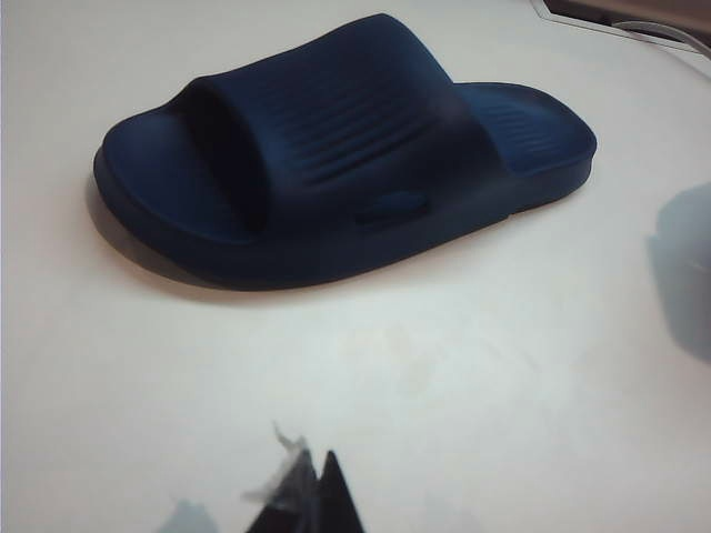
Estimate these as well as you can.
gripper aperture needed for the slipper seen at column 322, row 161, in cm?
10.6 cm.
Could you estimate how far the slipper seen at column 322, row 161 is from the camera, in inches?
7.9 in.
